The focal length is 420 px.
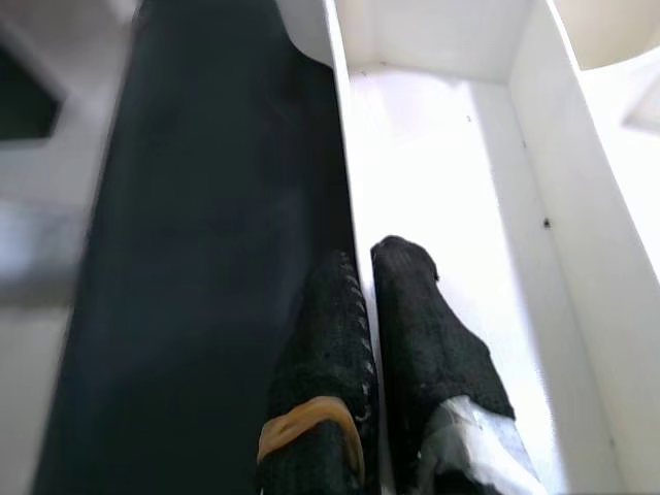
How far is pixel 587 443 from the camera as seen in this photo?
0.449 ft

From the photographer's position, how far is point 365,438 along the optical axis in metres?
0.058

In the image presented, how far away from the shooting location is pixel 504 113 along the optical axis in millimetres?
193

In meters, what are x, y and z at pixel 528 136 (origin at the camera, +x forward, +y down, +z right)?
(0.181, -0.045, 0.086)

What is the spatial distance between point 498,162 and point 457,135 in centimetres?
2.2

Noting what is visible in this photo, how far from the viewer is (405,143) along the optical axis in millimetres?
184

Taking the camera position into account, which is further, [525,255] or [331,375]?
[525,255]

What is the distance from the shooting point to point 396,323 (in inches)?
2.74

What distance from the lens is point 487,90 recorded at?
7.84 inches

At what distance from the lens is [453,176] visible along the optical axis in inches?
6.98

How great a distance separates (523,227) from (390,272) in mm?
112

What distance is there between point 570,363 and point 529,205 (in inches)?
2.47

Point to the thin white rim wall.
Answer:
(351,153)

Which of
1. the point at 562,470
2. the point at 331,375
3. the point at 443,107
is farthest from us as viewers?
the point at 443,107

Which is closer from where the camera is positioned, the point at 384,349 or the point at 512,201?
the point at 384,349

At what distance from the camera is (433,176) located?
0.581ft

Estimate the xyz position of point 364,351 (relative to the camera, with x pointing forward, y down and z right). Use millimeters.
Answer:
(64, 17, 5)
